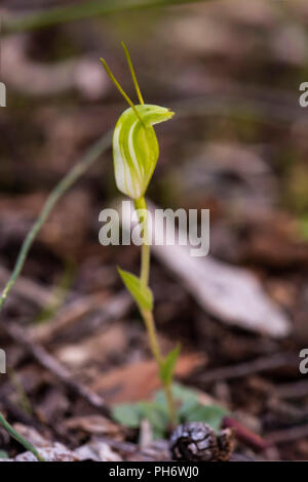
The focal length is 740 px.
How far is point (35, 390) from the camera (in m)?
0.13
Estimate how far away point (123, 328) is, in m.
0.15
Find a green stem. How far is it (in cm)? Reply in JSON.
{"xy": [148, 312], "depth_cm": 11.3}
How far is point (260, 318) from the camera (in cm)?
14.9
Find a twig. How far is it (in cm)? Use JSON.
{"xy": [249, 367], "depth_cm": 14.0}
